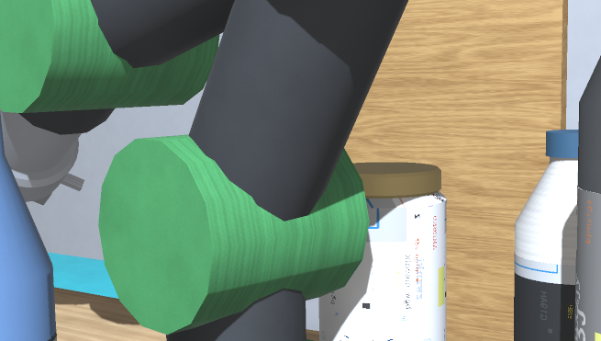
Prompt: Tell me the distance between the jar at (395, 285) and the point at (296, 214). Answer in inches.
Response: The 3D distance between the jar at (395, 285) and the point at (296, 214) comes to 4.2 in.

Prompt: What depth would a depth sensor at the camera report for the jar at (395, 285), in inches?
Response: The jar at (395, 285) has a depth from the camera of 22.9 in.

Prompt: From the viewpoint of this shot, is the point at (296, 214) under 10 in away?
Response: No.

